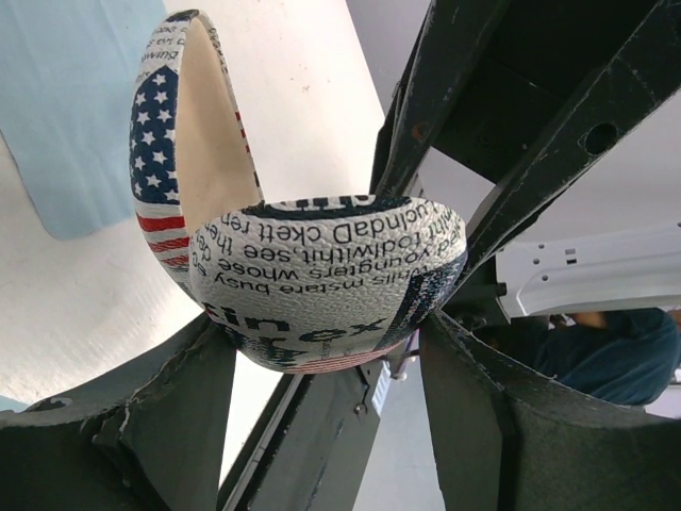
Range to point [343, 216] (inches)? 3.3 in
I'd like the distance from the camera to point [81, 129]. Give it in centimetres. 23.9 cm
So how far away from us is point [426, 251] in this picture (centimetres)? 8.7 cm
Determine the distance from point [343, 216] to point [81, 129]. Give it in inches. 8.5 in
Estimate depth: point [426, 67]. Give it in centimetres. 13.7 cm
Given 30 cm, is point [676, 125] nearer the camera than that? no
